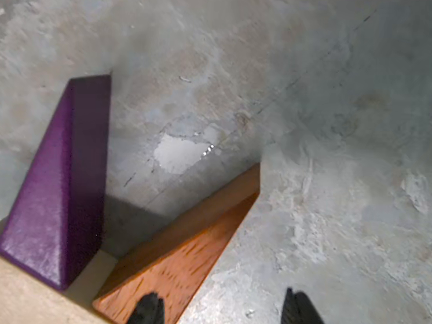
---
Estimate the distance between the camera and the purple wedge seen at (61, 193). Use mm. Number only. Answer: 123
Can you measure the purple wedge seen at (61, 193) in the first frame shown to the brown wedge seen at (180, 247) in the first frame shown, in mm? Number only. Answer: 41
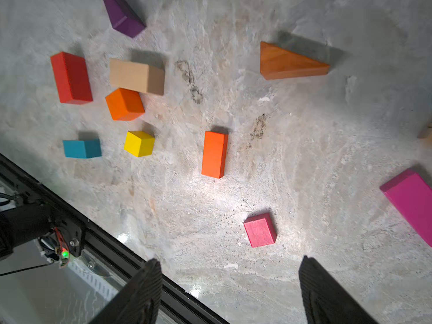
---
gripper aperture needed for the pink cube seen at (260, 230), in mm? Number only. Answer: 32
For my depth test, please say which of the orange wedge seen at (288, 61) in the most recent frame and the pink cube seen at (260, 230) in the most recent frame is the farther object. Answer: pink cube
